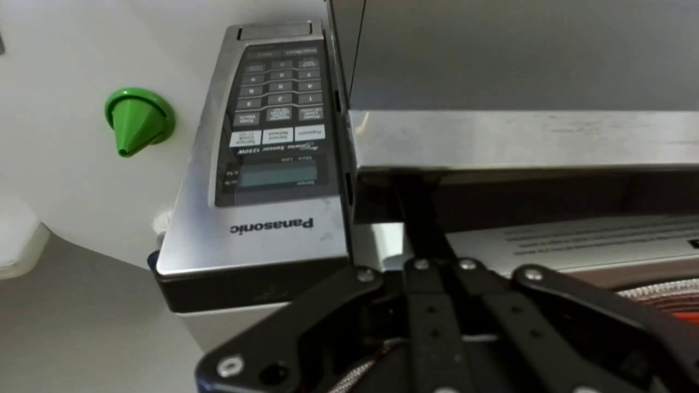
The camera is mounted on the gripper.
[request] Find the real distance, not the image one, between the surface at [390, 365] and the surface at [259, 218]. Measure in metres. Answer in JSON.
[reply] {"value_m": 0.127}
[request] Judge whether the surface at [2, 141] lies more than 1 meter away from the camera. Answer in JSON.
[reply] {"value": false}
[request] How far into the scene is the surface at [390, 365], counting from the camera (metres)? Answer in JSON.
[reply] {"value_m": 0.088}
[request] Please compute the straight-line distance between the surface at [2, 141] and the surface at [42, 215]. Measure in metres. Answer in JSON.
[reply] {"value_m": 0.123}
